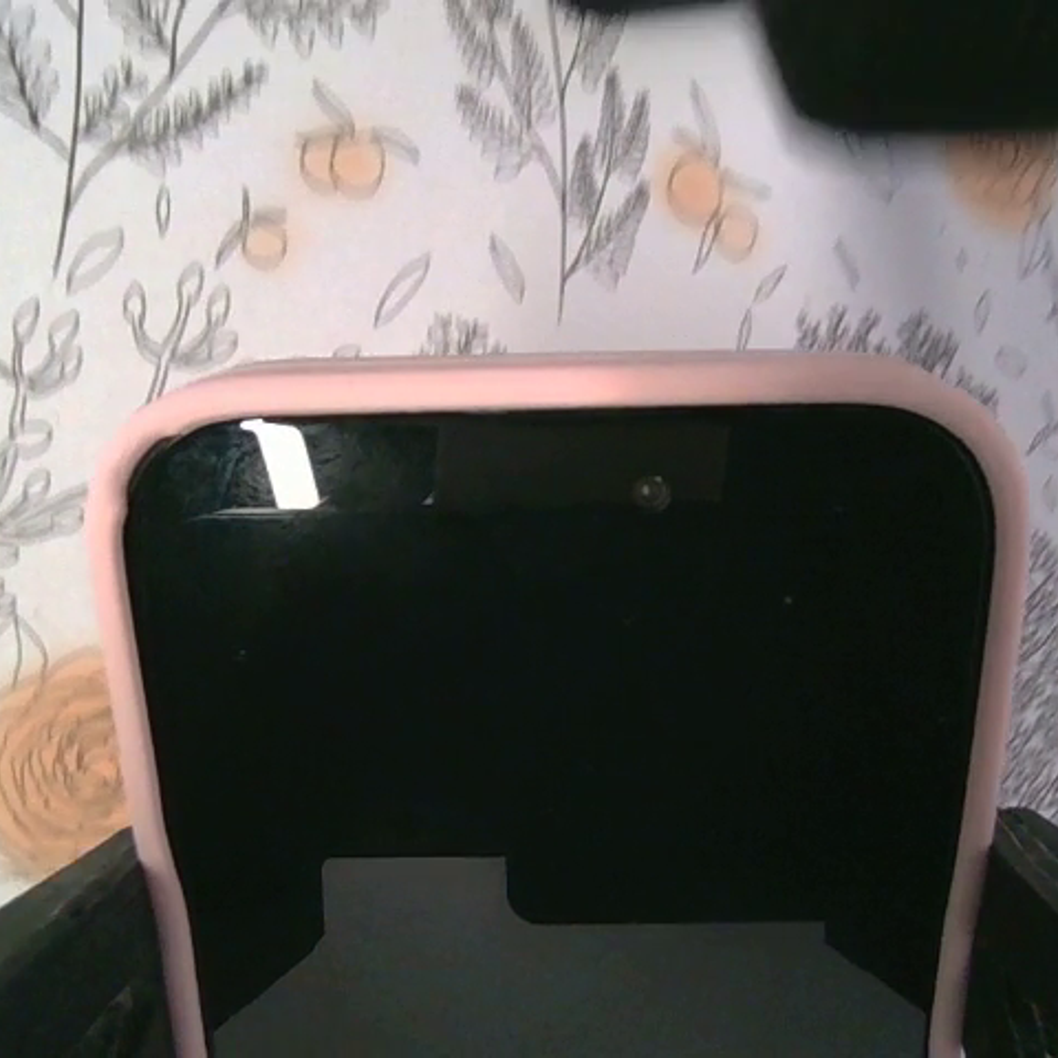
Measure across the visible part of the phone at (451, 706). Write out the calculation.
Real span ≈ 7.3 cm
Edge pixels: (118, 708), (1004, 704)
Span in pixels = sqrt((1004 - 118)^2 + (708 - 704)^2) = 886 px
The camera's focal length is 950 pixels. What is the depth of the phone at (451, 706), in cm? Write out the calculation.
Depth = focal length * real span / span in pixels = 950 * 7.3 / 886 = 7.8 cm
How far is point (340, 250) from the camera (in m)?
0.157
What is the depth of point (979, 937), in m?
0.081
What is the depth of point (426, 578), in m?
0.076
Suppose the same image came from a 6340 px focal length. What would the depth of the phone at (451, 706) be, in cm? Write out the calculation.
Depth = focal length * real span / span in pixels = 6340 * 7.3 / 886 = 52.2 cm
